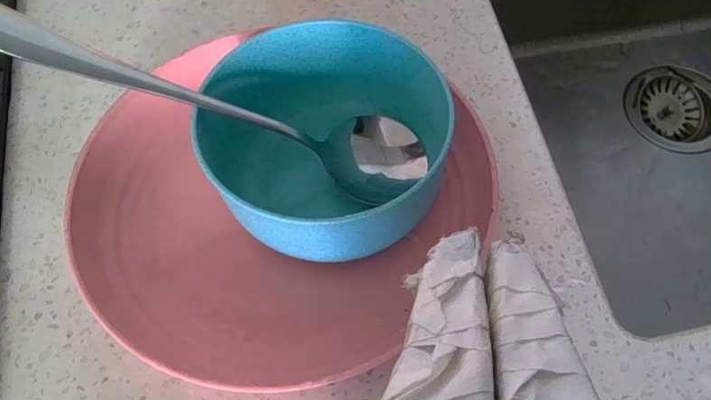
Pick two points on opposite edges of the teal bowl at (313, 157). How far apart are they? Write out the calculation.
Actual size ≈ 12.0 cm
Opposite edges: (288, 255), (350, 21)
Size in pixels = √((350 - 288)² + (255 - 21)²) = 242 px
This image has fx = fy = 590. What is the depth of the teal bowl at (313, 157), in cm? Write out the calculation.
Depth = focal length · actual size / size in pixels = 590 · 12.0 / 242 = 29.3 cm
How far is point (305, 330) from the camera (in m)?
0.264
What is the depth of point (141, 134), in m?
0.292
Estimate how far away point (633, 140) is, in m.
0.616
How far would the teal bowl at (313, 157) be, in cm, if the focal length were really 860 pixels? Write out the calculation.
Depth = focal length · actual size / size in pixels = 860 · 12.0 / 242 = 42.6 cm
